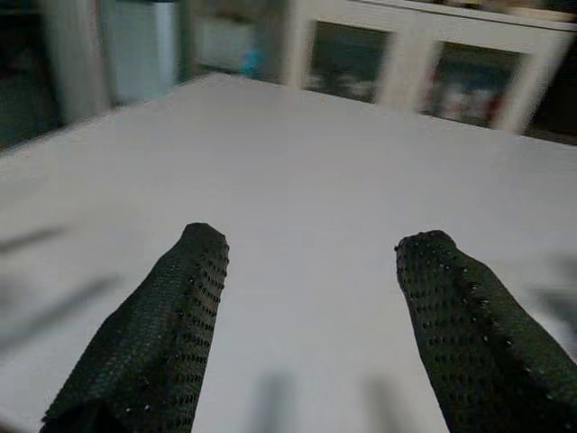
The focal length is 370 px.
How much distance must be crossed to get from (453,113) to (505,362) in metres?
1.10

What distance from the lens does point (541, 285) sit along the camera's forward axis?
29.9 cm

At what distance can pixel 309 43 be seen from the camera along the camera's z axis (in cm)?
101.4

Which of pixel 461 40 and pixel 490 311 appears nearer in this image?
pixel 490 311

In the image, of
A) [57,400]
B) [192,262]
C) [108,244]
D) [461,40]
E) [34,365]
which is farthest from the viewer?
[461,40]

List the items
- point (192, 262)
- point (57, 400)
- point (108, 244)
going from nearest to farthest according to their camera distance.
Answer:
1. point (57, 400)
2. point (192, 262)
3. point (108, 244)

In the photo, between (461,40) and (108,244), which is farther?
(461,40)

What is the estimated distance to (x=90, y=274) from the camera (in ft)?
0.81

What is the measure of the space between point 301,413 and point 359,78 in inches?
38.86

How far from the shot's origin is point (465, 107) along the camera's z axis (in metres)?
1.01

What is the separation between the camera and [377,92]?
1.03 metres

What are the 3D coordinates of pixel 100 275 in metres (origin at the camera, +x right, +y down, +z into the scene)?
(-0.127, 0.045, 0.246)

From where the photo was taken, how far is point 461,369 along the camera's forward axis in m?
0.07

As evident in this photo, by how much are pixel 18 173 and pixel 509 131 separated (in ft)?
3.53

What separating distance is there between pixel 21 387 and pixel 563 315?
0.35 meters

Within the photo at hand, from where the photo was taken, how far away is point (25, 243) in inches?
10.34

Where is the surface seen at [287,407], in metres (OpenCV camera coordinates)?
(0.000, 0.103, 0.189)

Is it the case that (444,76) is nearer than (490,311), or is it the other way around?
(490,311)

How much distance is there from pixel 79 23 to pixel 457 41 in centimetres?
102.4

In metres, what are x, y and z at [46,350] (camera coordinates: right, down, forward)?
(-0.132, 0.077, 0.198)

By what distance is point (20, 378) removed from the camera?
185 mm

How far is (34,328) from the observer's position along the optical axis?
20.8 cm

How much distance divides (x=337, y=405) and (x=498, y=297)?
15.4cm
